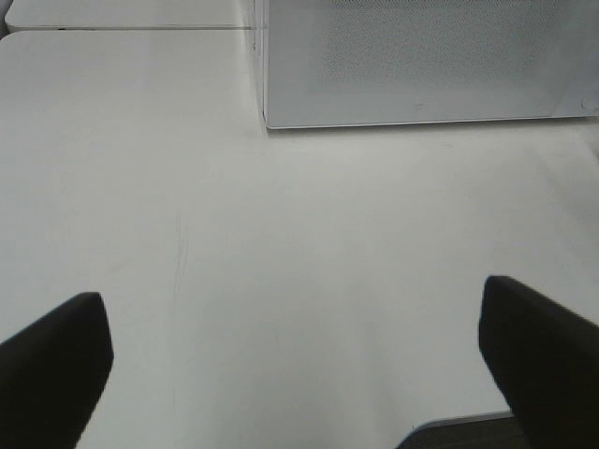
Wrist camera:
Where along the depth axis is the point at x=486, y=88, counting from the camera (cm)? -> 50.8
How far does the camera sit from the point at x=448, y=220 (cm)? -> 46.0
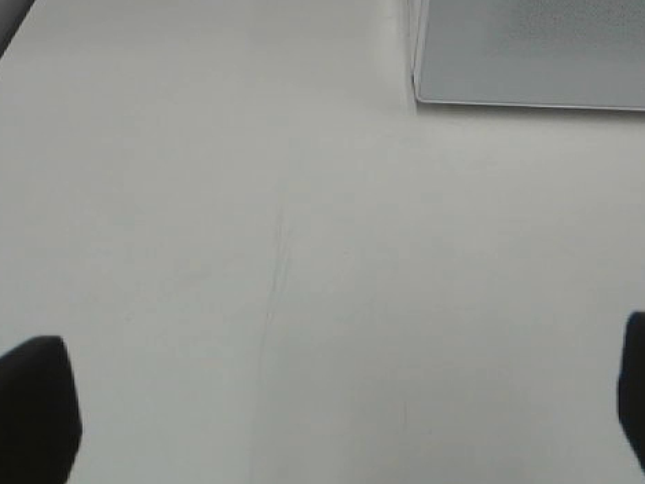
Where along the depth axis is the point at x=428, y=417, counting from the camera (cm)? -> 37.2
How far does the camera sit from the point at x=381, y=286 (cm)? -> 42.5
